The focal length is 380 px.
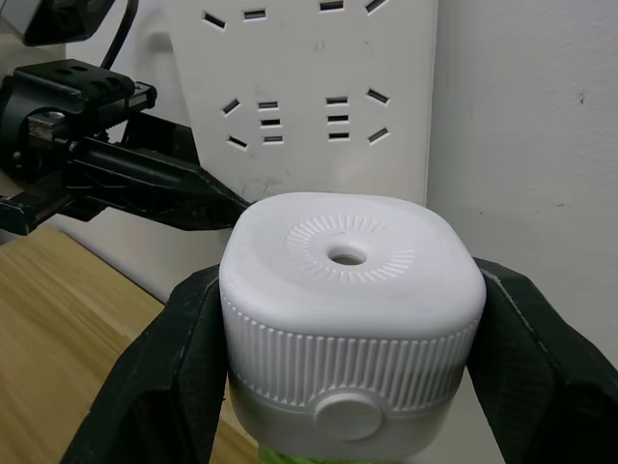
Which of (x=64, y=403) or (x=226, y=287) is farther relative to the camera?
(x=64, y=403)

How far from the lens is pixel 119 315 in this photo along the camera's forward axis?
42.9cm

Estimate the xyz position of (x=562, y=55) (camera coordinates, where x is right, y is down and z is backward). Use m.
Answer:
(0.081, -0.055, -0.118)

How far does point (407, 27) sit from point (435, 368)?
0.296 feet

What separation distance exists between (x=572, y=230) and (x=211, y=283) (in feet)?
0.444

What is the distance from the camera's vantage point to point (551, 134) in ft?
0.427

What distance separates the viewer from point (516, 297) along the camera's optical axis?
0.074 meters

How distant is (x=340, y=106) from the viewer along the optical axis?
0.393 ft

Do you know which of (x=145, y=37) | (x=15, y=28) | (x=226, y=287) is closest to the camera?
(x=226, y=287)

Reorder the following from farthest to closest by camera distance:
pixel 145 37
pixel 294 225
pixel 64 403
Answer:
1. pixel 64 403
2. pixel 145 37
3. pixel 294 225

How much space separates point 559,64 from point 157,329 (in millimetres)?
139

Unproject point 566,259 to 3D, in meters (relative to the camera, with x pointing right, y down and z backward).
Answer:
(0.102, 0.012, -0.148)

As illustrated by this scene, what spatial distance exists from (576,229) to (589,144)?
33 mm

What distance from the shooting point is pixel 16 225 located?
12.4 cm

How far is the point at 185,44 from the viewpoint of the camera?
0.116 meters

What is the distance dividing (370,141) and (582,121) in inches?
2.80

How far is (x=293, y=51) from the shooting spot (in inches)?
4.45

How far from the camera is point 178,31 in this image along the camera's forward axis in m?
0.114

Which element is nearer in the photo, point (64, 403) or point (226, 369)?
point (226, 369)

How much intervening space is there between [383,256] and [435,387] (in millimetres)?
29

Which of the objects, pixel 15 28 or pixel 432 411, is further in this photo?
pixel 15 28

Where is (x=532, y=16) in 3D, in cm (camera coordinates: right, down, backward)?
(7.1, -6.7, -11.7)

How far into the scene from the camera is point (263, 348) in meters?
0.069
